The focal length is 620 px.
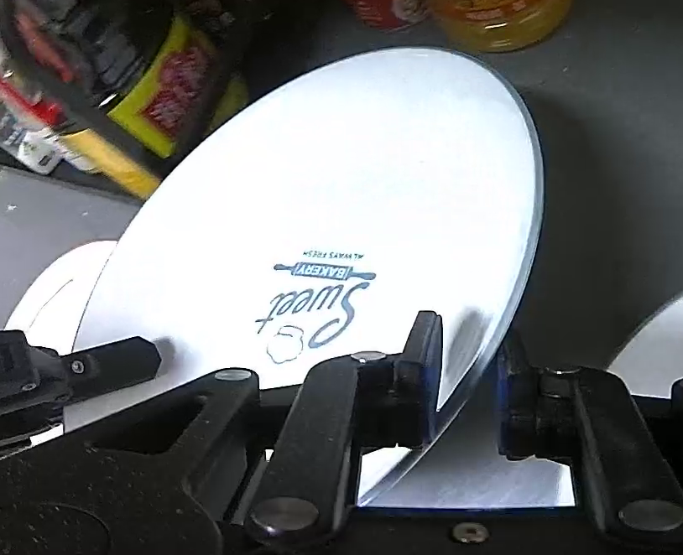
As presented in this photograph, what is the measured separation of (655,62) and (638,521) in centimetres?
27.0

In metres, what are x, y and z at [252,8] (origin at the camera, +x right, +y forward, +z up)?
(-0.053, 0.318, 0.144)

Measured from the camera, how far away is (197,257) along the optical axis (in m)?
0.243

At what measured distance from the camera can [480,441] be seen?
0.819 feet

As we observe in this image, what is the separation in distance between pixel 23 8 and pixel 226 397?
0.234 metres

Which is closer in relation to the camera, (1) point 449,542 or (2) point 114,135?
(1) point 449,542

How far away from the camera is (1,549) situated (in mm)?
53

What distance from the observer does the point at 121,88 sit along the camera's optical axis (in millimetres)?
278

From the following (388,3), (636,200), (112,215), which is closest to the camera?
(636,200)

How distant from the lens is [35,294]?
38.6 centimetres

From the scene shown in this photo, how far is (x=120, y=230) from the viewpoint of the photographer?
1.366 feet

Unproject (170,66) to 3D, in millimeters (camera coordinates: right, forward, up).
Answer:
(-89, 293, 102)

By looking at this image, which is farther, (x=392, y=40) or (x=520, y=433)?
(x=392, y=40)

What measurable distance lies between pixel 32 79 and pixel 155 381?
0.131 meters

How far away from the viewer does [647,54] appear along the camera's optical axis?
0.262 m

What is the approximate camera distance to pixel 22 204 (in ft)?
1.650

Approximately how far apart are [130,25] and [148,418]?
244mm

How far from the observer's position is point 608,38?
0.275m

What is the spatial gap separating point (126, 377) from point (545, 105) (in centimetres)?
22.8

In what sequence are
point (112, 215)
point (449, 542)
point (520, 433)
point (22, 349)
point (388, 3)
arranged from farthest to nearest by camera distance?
point (112, 215) → point (388, 3) → point (22, 349) → point (520, 433) → point (449, 542)

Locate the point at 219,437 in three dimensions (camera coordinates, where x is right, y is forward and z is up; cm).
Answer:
(-1.7, 8.0, -2.1)

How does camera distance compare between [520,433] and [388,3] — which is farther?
[388,3]

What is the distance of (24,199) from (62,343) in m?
0.181
